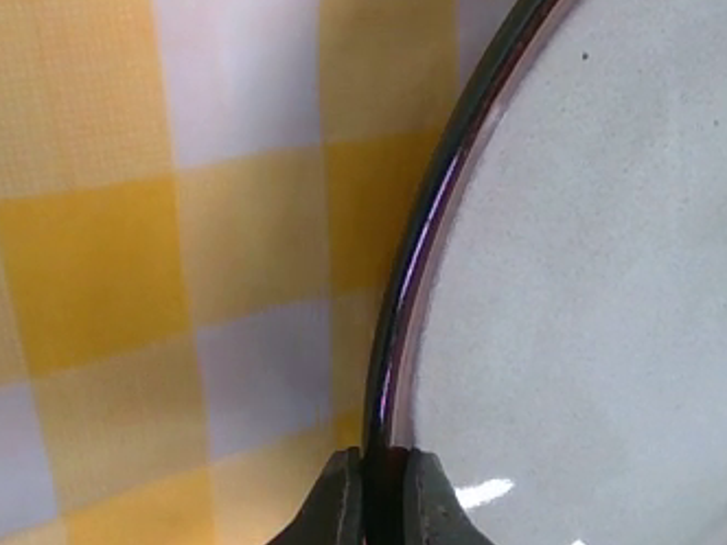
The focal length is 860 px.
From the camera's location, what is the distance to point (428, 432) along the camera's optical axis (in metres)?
0.152

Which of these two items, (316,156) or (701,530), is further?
(701,530)

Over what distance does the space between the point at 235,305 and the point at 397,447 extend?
35 millimetres

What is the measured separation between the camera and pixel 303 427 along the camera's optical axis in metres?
0.158

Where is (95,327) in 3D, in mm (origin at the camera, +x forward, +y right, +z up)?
(130, -40, -8)

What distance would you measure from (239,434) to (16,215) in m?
0.054

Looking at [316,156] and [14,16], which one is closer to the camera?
[14,16]

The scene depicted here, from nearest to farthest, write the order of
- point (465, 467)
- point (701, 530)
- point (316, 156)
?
point (316, 156)
point (465, 467)
point (701, 530)

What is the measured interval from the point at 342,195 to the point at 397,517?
53 millimetres

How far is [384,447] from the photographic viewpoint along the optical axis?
0.434 ft

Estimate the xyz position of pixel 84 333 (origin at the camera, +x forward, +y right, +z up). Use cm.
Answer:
(12.9, -4.2, -0.9)

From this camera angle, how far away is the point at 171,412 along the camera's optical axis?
14.2 cm

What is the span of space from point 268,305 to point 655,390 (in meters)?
0.095

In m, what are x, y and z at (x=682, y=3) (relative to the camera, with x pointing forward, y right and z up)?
(0.151, 0.055, 0.046)

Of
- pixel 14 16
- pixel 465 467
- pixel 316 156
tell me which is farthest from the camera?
pixel 465 467

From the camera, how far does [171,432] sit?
14.3cm

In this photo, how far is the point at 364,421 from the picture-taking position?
13.2 cm

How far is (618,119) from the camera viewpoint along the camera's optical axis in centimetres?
15.2

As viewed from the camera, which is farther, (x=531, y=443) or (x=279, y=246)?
(x=531, y=443)

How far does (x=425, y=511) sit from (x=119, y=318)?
0.055 metres

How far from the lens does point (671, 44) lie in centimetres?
15.3

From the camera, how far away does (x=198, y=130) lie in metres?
0.128

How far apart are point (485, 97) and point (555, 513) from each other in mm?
103
